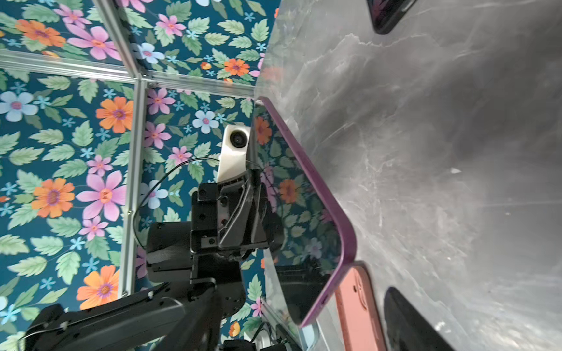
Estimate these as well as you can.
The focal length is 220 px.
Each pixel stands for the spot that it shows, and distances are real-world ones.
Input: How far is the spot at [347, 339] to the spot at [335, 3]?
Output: about 0.416m
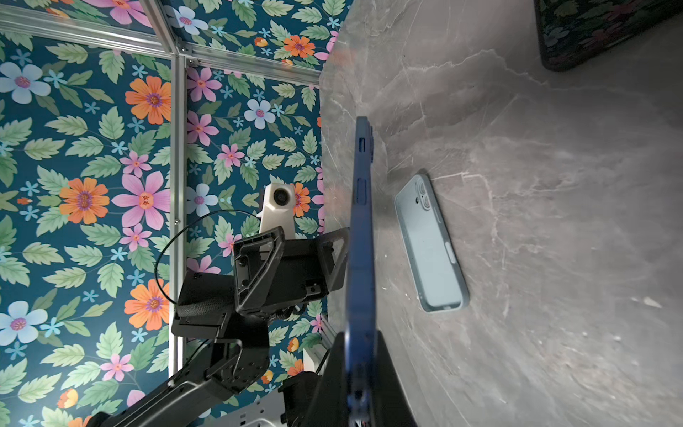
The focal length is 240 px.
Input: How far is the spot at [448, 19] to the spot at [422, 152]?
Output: about 0.133m
